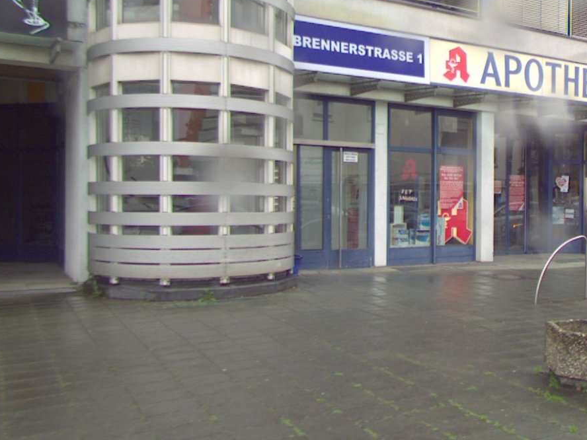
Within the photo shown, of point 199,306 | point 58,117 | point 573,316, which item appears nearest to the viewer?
point 573,316

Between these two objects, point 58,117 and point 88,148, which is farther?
point 58,117

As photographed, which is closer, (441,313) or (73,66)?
(441,313)

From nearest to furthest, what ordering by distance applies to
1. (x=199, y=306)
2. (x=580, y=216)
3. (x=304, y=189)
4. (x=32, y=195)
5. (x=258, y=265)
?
1. (x=199, y=306)
2. (x=258, y=265)
3. (x=304, y=189)
4. (x=580, y=216)
5. (x=32, y=195)

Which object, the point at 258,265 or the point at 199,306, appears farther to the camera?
the point at 258,265

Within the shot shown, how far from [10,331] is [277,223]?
4488mm

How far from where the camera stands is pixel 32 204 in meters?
19.4

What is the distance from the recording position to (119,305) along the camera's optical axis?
8144 millimetres

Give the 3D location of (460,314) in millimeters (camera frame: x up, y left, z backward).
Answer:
(-1053, -1940, -7432)

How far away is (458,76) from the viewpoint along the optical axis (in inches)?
492

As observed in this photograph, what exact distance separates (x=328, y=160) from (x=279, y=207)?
1.98 meters

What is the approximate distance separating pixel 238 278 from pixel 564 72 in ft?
29.8

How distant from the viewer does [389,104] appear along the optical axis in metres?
12.3

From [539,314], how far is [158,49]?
5.65m

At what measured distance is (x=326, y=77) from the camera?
11554 mm

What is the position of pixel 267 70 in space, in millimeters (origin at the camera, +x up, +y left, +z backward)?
(1962, 322, -9082)

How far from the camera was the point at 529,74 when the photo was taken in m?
13.3

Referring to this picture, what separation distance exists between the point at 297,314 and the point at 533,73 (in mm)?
8781

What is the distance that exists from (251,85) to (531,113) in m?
7.49

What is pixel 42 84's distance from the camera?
14.0m

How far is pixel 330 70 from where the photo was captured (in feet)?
35.2

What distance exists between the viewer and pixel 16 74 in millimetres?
11535

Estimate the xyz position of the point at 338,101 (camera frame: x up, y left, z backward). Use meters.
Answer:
(2.16, -0.86, -12.35)
